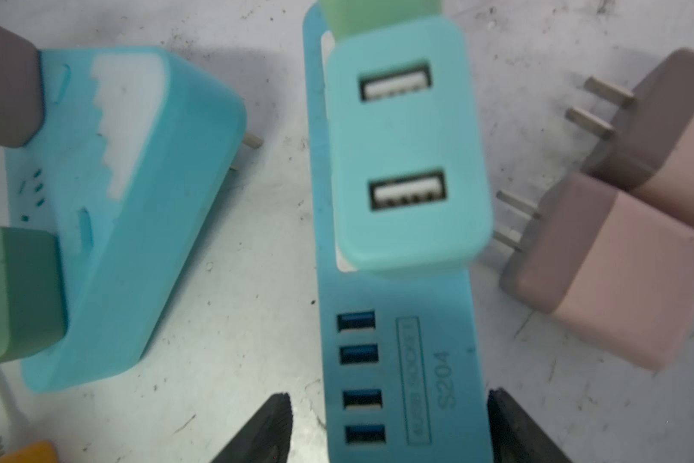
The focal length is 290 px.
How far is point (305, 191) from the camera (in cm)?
13.5
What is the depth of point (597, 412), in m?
0.10
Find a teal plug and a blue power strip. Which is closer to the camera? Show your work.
Teal plug: at (406, 162), depth ≈ 4.7 cm
Blue power strip: at (406, 371), depth ≈ 8.7 cm
Comparison: 4.7 < 8.7
Closer to the camera: teal plug
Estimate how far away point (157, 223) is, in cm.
11.0
